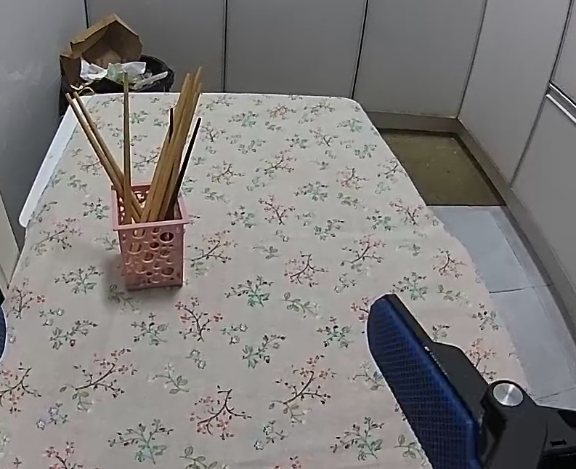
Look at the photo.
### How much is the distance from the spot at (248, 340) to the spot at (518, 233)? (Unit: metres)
roughly 1.011 m

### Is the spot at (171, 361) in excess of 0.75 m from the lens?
nope

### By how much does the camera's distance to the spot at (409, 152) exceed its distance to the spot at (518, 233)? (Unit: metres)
Depth difference is 0.215 m.

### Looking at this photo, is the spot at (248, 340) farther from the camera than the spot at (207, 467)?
yep

